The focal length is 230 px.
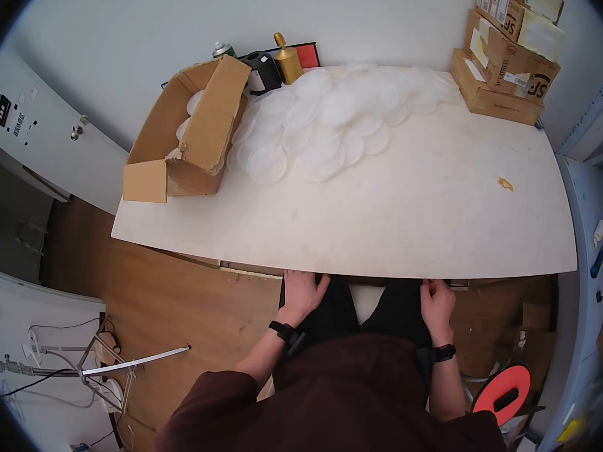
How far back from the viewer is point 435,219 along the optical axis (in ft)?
1.282

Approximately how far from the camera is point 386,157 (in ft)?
1.451

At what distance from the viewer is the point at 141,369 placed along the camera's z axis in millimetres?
1228

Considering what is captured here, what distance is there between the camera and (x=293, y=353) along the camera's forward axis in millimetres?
479

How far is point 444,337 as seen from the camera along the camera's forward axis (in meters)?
0.391

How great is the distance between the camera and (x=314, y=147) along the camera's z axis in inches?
18.47

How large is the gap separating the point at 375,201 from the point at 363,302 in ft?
1.075

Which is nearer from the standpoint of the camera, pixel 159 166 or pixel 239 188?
pixel 159 166

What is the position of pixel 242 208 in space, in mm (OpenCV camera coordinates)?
(-127, -37, 490)

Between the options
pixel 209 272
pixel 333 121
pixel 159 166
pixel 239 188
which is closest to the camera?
pixel 159 166

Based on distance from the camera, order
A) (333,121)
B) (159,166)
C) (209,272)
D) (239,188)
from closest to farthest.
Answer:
(159,166) → (333,121) → (239,188) → (209,272)

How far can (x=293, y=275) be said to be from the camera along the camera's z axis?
0.561 metres

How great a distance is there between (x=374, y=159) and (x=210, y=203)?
1.235 feet

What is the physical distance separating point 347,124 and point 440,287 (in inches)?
16.56

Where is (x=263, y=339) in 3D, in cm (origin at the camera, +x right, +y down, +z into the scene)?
(-8.5, 25.3, 46.6)

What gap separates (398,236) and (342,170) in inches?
6.75

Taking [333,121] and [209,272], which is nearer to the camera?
[333,121]

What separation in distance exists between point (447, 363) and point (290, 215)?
1.563 feet

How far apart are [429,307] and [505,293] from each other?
753 millimetres

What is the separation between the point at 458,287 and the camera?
939 millimetres

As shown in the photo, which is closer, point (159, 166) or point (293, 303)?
point (159, 166)

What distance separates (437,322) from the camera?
0.410 meters

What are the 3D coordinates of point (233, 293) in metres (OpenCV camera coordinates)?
(-0.380, 0.377, 1.209)
